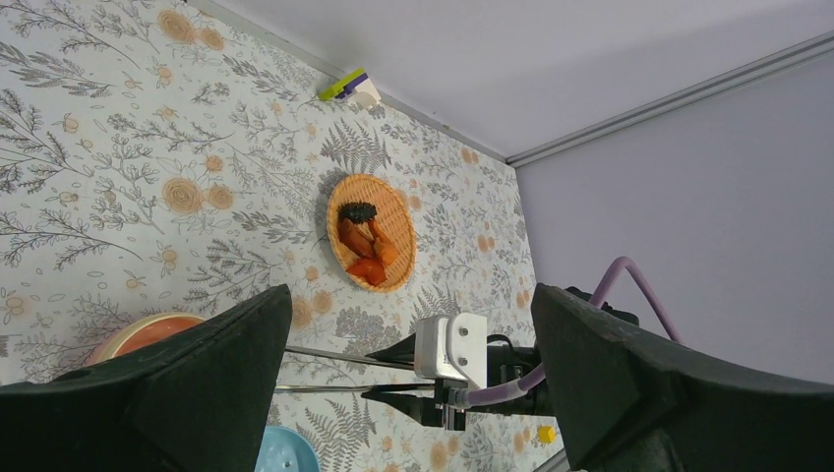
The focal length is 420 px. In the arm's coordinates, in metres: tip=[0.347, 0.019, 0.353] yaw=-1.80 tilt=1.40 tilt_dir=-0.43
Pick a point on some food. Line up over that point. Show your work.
Food: pixel (366, 269)
Going straight down, the gripper lands at: (106, 374)
Gap right in the picture ≈ 0.258 m
Gap up in the picture ≈ 0.163 m
Picture right, in the arm's axes = (cos(yaw), sin(yaw)) = (cos(-1.80), sin(-1.80)) = (-0.227, -0.974)
Picture up, in the arm's axes = (-sin(yaw), cos(yaw)) = (0.974, -0.227)
Move = gap right × picture right + gap up × picture up = 0.258 × (-0.227, -0.974) + 0.163 × (0.974, -0.227) = (0.100, -0.288) m
Goal = tip + move = (0.347, 0.019) + (0.100, -0.288) = (0.447, -0.269) m
Distance to move = √(0.100² + (-0.288)²) = 0.305 m
Lined up before the move (within 0.02 m)? 0.305 ≥ 0.02, so no
